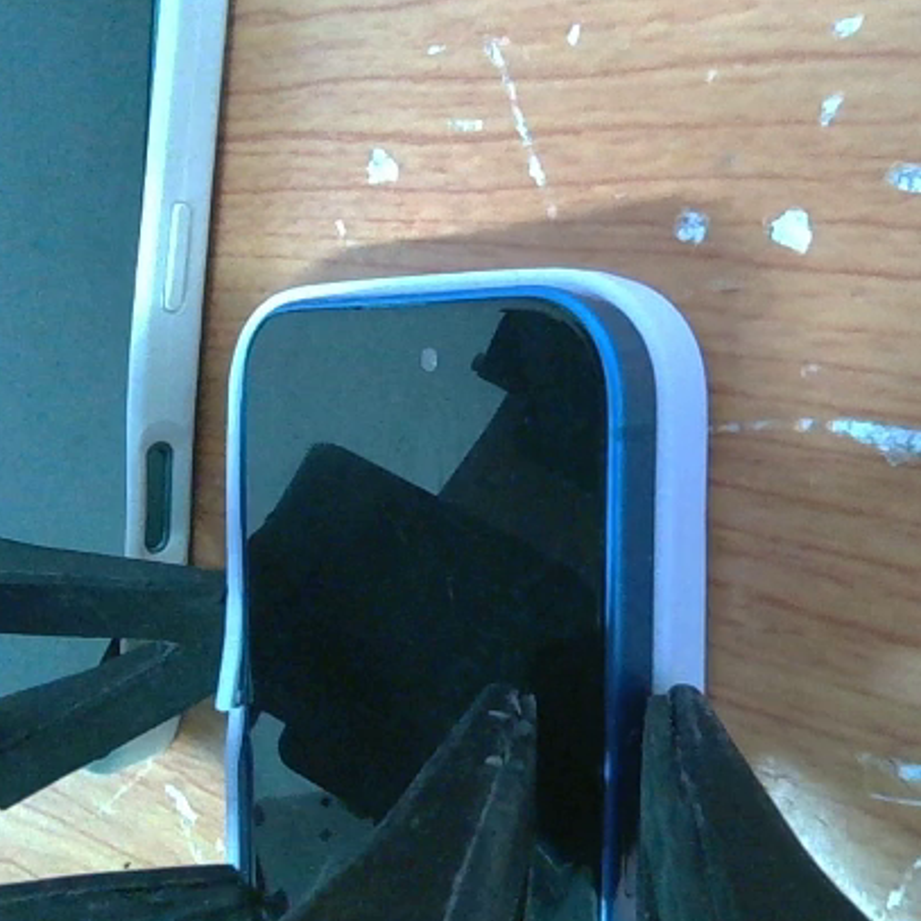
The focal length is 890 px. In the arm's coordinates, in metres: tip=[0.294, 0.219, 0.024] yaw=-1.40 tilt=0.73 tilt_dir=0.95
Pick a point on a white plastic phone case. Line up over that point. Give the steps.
White plastic phone case: at (677, 442)
Going straight down, the gripper lands at: (594, 718)
Offset right in the picture ≈ 0.008 m
Offset up in the picture ≈ 0.030 m
Picture right, in the arm's axes = (cos(yaw), sin(yaw)) = (cos(-1.40), sin(-1.40)) = (0.170, -0.985)
Picture up, in the arm's axes = (-sin(yaw), cos(yaw)) = (0.985, 0.170)
Move = offset right × picture right + offset up × picture up = 0.008 × (0.170, -0.985) + 0.030 × (0.985, 0.170) = (0.031, -0.003) m
Target = tip + move = (0.294, 0.219) + (0.031, -0.003) = (0.325, 0.216) m
Distance to move = √(0.031² + (-0.003)²) = 0.031 m
Lined up already (within 0.02 m)? 0.031 ≥ 0.02, so no
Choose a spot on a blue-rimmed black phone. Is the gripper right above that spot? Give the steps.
Blue-rimmed black phone: at (424, 535)
Going straight down, the gripper lands at: (594, 718)
Offset right in the picture ≈ -0.022 m
Offset up in the picture ≈ 0.019 m
Picture right, in the arm's axes = (cos(yaw), sin(yaw)) = (cos(-1.40), sin(-1.40)) = (0.170, -0.985)
Picture up, in the arm's axes = (-sin(yaw), cos(yaw)) = (0.985, 0.170)
Move = offset right × picture right + offset up × picture up = -0.022 × (0.170, -0.985) + 0.019 × (0.985, 0.170) = (0.015, 0.025) m
Target = tip + move = (0.294, 0.219) + (0.015, 0.025) = (0.309, 0.244) m
Distance to move = √(0.015² + 0.025²) = 0.029 m
Lined up (within 0.02 m)? 0.029 ≥ 0.02, so no
